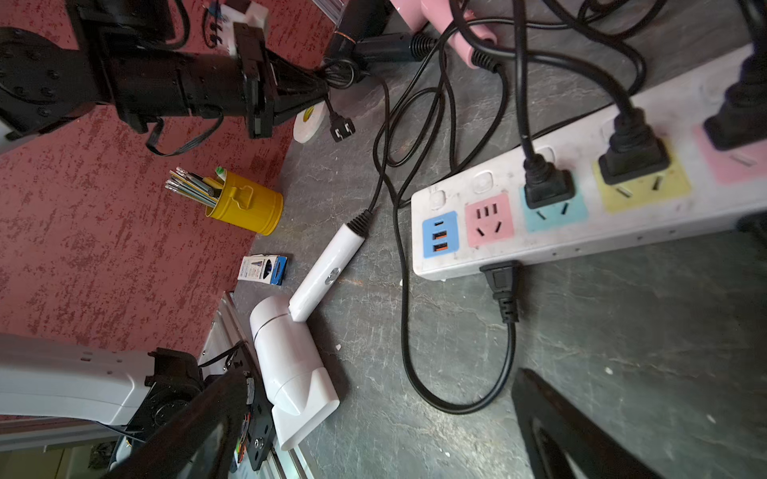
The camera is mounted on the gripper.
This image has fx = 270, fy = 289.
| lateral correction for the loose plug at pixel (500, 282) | Right. |
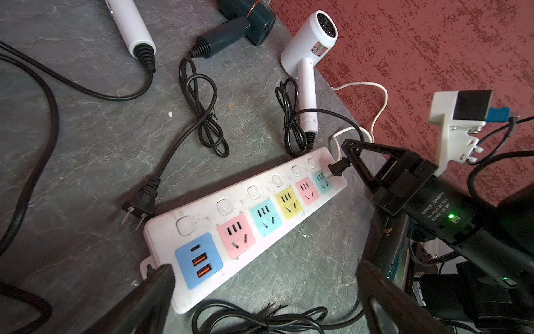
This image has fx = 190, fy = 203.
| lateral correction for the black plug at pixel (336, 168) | Right. |
